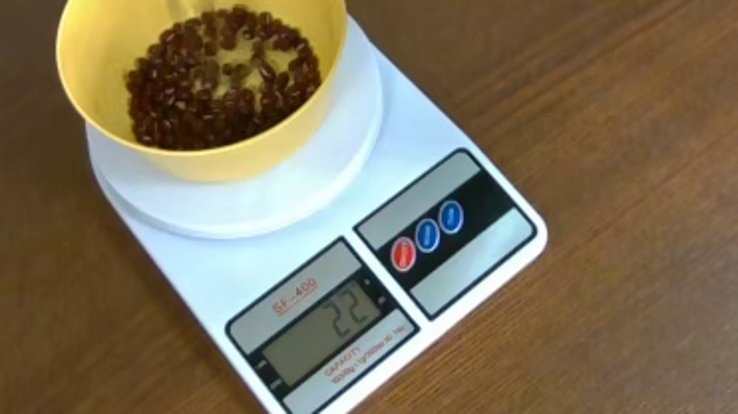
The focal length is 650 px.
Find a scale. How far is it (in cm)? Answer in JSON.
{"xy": [331, 259], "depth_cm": 29.4}
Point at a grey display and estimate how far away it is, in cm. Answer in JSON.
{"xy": [331, 325], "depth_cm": 28.7}
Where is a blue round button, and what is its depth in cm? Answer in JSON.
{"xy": [450, 211], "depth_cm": 30.2}
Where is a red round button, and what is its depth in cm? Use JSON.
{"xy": [402, 251], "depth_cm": 29.6}
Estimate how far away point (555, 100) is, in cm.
34.2
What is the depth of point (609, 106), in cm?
34.0
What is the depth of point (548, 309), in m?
0.304
